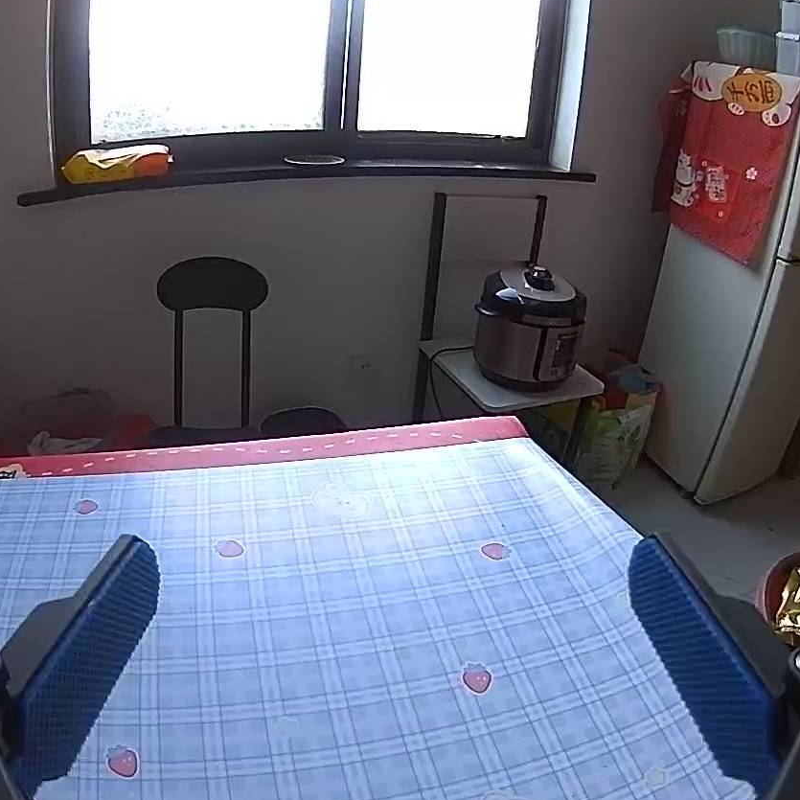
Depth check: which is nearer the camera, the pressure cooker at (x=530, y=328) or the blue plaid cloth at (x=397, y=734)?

The blue plaid cloth.

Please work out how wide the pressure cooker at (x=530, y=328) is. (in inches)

Around 10.2 inches.

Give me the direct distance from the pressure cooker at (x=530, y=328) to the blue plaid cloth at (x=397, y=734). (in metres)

Around 1.102 metres.

